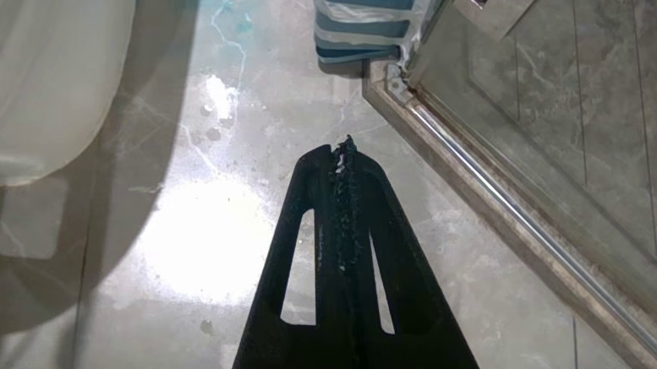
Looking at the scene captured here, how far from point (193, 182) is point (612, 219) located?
0.46 metres

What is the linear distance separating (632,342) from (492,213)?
0.636ft

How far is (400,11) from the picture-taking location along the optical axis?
58.8 centimetres

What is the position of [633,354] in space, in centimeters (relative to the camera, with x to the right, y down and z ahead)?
(32.2, 18.0, 60.4)

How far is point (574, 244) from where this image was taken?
0.62 m

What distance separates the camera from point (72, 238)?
0.65m

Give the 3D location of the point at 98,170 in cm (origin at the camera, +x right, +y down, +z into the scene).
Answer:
(-29.0, -1.8, 67.2)

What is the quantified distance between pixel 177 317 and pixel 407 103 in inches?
14.80

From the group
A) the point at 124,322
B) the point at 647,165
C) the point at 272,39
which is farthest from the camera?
the point at 272,39

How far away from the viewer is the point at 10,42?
15.81 inches

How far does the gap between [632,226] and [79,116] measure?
0.60 meters

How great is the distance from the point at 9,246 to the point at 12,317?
0.280 feet

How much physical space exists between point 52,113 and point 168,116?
0.14 metres

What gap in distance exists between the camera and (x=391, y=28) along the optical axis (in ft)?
2.02

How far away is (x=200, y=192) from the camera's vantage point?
675 millimetres

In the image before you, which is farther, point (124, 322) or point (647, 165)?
point (124, 322)

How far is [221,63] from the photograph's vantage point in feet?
2.35

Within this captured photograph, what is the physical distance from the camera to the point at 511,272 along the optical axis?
26.13 inches

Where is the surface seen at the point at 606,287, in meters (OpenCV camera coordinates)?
(0.294, 0.109, 0.605)

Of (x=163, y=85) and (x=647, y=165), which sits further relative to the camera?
(x=163, y=85)

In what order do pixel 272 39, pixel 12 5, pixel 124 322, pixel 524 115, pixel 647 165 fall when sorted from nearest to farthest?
pixel 12 5
pixel 647 165
pixel 524 115
pixel 124 322
pixel 272 39

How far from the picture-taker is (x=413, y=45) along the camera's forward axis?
61.7cm

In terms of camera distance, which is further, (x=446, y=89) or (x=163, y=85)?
(x=163, y=85)
